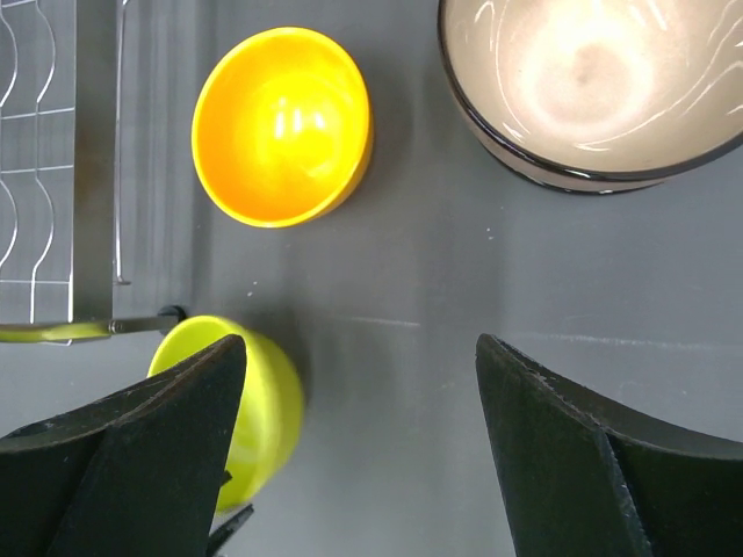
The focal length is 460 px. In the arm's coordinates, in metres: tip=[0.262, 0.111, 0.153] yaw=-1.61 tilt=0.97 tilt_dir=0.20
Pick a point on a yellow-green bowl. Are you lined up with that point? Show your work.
Yellow-green bowl: at (272, 403)
Going straight down, the gripper lands at: (436, 328)
Offset right in the image ≈ -0.080 m
Offset up in the image ≈ -0.040 m
Image right, in the arm's axes = (cos(yaw), sin(yaw)) = (cos(-1.61), sin(-1.61)) = (-0.039, -0.999)
Image up, in the arm's axes = (-sin(yaw), cos(yaw)) = (0.999, -0.039)
Move = offset right × image right + offset up × image up = -0.080 × (-0.039, -0.999) + (-0.040) × (0.999, -0.039) = (-0.037, 0.081) m
Target = tip + move = (0.262, 0.111) + (-0.037, 0.081) = (0.225, 0.192) m
Length of the move = √((-0.037)² + 0.081²) = 0.089 m
Lined up (within 0.02 m)? 0.089 ≥ 0.02, so no
